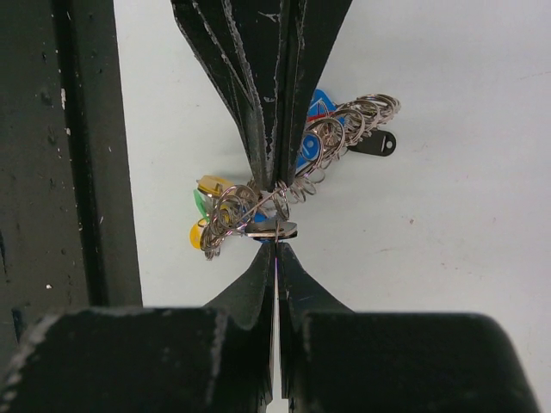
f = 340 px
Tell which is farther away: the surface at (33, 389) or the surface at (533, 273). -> the surface at (533, 273)
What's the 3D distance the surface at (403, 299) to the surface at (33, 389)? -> 13.8 in
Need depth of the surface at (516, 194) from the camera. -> 13.0 in
